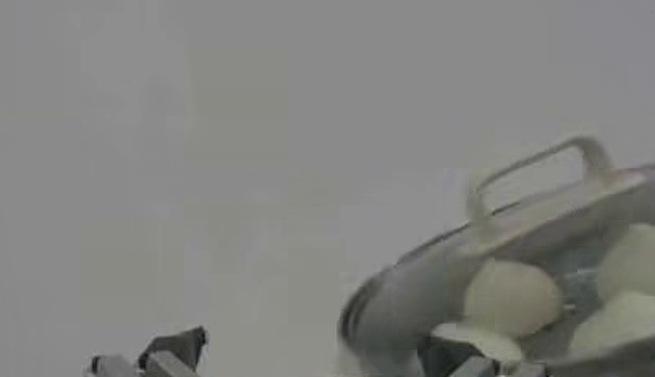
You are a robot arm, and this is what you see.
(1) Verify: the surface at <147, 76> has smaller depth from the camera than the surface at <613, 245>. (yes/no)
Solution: No.
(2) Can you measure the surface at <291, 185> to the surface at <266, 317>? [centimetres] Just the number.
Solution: 17
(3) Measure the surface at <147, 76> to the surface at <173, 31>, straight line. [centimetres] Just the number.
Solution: 7
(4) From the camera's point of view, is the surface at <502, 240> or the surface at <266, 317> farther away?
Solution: surface at <266, 317>
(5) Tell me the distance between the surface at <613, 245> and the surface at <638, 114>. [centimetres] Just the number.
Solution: 36
